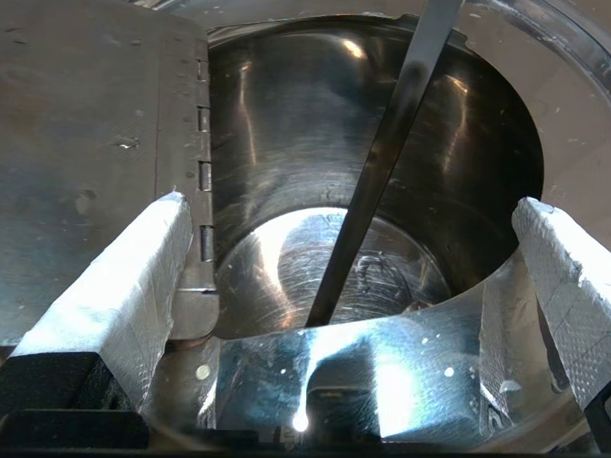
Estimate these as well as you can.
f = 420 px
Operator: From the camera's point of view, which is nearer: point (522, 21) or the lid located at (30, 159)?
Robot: the lid located at (30, 159)
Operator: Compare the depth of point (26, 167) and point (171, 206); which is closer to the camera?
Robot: point (171, 206)
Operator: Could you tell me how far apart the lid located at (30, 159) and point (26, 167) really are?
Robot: 0.3 cm
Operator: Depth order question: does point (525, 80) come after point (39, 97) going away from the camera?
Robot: yes
